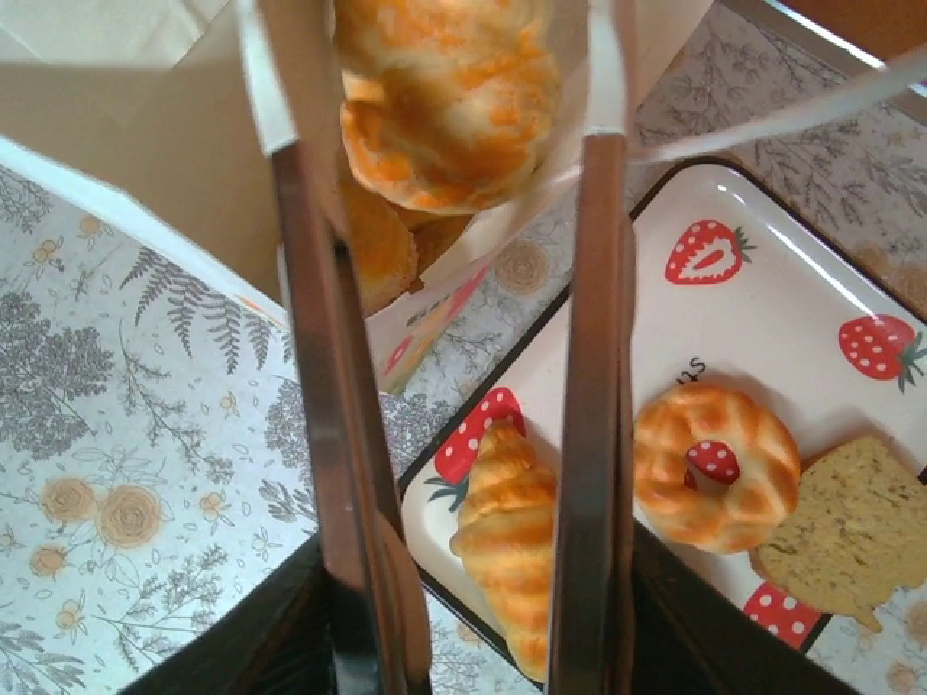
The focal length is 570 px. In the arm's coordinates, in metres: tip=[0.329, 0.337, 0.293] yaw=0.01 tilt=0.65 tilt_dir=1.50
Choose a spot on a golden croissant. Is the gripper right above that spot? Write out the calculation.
Golden croissant: at (507, 517)
Where the gripper would land: (450, 476)
Gap right in the picture ~ 0.032 m
Gap up in the picture ~ -0.021 m
Picture right, in the arm's axes = (cos(yaw), sin(yaw)) = (cos(0.01), sin(0.01)) = (1.000, 0.010)
Picture up, in the arm's axes = (-sin(yaw), cos(yaw)) = (-0.010, 1.000)
Move = gap right * picture right + gap up * picture up = 0.032 * (1.000, 0.010) + (-0.021) * (-0.010, 1.000) = (0.032, -0.021) m
Target = tip + move = (0.329, 0.337) + (0.032, -0.021) = (0.361, 0.316) m
Length of the move = sqrt(0.032**2 + (-0.021)**2) = 0.038 m
Lined up (within 0.02 m)? 0.038 >= 0.02, so no
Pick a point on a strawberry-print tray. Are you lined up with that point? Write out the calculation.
Strawberry-print tray: at (751, 304)
Where the gripper would land: (450, 476)
Gap right in the picture ~ 0.212 m
Gap up in the picture ~ 0.114 m
Picture right, in the arm's axes = (cos(yaw), sin(yaw)) = (cos(0.01), sin(0.01)) = (1.000, 0.010)
Picture up, in the arm's axes = (-sin(yaw), cos(yaw)) = (-0.010, 1.000)
Move = gap right * picture right + gap up * picture up = 0.212 * (1.000, 0.010) + 0.114 * (-0.010, 1.000) = (0.211, 0.116) m
Target = tip + move = (0.329, 0.337) + (0.211, 0.116) = (0.540, 0.453) m
Length of the move = sqrt(0.211**2 + 0.116**2) = 0.241 m
Lined up (within 0.02 m)? 0.241 >= 0.02, so no
